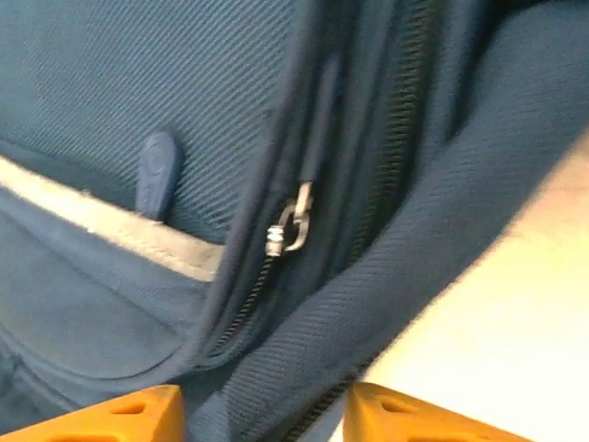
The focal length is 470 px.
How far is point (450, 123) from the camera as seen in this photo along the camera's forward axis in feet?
0.328

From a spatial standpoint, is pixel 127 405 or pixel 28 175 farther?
pixel 28 175

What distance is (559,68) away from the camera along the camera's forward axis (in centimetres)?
9.0

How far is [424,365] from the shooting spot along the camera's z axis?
0.511 feet

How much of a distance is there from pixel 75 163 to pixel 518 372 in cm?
15.1

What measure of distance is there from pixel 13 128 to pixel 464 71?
16.1cm

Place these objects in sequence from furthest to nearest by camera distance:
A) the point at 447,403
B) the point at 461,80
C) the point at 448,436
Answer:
the point at 447,403, the point at 461,80, the point at 448,436

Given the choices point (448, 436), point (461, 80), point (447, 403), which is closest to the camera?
point (448, 436)

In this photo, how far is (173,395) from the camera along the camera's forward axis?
0.084m

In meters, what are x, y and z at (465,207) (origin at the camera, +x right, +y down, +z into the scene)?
(0.031, -0.002, 0.088)

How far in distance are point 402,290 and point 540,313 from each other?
0.072 metres

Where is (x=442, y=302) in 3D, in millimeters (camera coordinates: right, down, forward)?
(47, 26, 151)

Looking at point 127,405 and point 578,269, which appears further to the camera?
point 578,269

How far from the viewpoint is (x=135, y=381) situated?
5.34 inches

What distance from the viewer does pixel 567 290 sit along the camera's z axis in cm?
13.2

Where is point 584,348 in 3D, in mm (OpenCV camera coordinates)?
(79, 35, 131)

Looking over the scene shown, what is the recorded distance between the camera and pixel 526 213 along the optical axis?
0.137 m

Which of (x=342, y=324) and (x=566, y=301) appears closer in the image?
(x=342, y=324)

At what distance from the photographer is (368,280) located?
86 mm

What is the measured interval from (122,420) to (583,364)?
0.400 ft

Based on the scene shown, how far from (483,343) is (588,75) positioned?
8.5 cm

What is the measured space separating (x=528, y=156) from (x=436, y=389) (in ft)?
0.314

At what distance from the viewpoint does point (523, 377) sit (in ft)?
0.459
